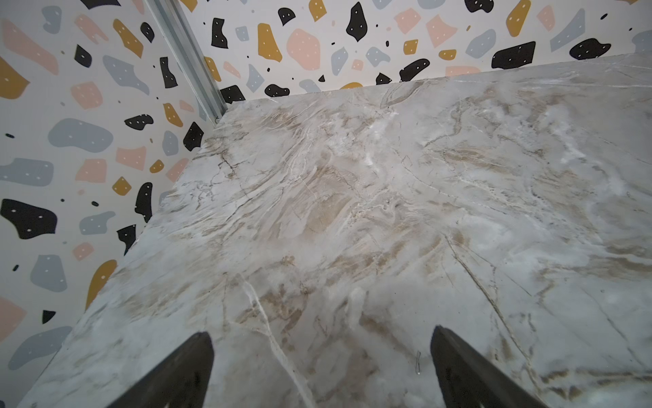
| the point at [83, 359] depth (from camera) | 18.3 cm |
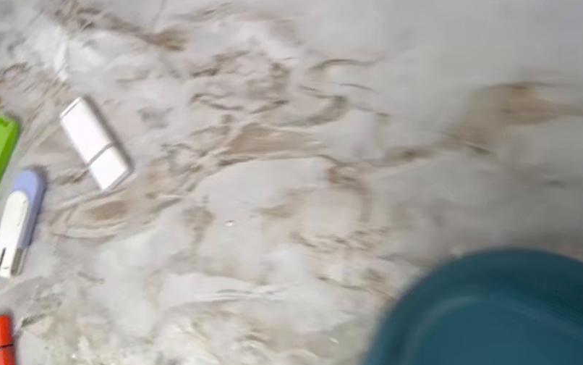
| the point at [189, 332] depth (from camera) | 24.7 cm |
